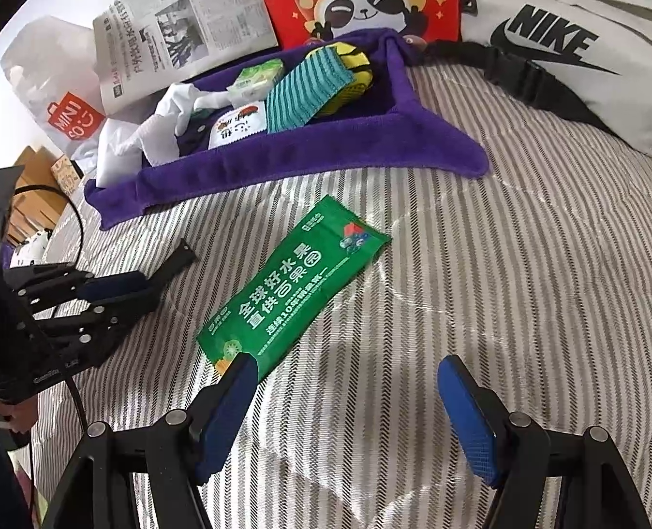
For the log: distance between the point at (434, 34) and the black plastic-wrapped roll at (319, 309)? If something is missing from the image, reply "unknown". unknown
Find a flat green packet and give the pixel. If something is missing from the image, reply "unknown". (289, 290)
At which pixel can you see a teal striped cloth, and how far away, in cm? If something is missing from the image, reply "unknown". (305, 92), 20.5 cm
